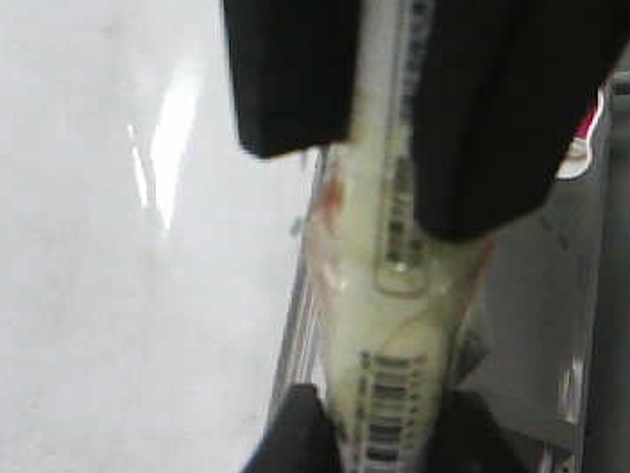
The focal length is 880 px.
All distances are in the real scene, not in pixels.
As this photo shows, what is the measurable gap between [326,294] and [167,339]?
0.603 ft

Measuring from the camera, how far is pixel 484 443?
0.097m

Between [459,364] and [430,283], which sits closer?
[430,283]

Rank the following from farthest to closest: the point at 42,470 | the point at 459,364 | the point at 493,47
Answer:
the point at 42,470 > the point at 459,364 > the point at 493,47

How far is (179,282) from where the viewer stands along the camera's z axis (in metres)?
0.274

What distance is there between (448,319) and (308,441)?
21 millimetres

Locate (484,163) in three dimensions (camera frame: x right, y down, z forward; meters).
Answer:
(0.015, -0.007, 0.079)

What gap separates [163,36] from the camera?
0.288 m

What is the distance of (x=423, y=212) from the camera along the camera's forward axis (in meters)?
0.081

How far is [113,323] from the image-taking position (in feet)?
0.872

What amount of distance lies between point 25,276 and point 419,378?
0.629 ft

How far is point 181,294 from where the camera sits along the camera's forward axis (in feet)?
0.898

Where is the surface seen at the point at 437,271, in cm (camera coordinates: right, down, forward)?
(1.2, 0.3, 8.7)

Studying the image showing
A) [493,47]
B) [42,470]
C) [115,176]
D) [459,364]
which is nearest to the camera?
[493,47]

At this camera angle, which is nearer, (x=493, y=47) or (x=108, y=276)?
(x=493, y=47)

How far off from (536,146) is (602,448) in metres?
1.014

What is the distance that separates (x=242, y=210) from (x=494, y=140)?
21.0 centimetres

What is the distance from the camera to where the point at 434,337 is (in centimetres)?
9.1

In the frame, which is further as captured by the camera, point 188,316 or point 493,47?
point 188,316

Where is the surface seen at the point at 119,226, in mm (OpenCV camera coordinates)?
(-59, -3, 272)

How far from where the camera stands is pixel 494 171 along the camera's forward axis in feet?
0.265

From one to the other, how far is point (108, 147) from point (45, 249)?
3.6 centimetres

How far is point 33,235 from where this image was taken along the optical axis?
26.3 cm
